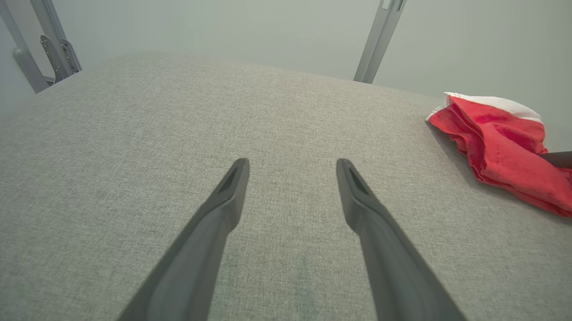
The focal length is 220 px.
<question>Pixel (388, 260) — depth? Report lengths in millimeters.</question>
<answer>Approximately 61 millimeters.</answer>
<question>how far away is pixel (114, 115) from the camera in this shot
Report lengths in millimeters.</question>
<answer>Approximately 230 millimeters.</answer>
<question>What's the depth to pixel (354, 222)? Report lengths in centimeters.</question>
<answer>Approximately 7.9 centimeters.</answer>
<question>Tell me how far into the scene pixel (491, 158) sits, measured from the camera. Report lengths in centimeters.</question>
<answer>Approximately 20.3 centimeters.</answer>
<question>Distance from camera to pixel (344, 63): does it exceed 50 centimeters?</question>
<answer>Yep.</answer>
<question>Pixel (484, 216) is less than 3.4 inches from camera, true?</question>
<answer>Nope.</answer>
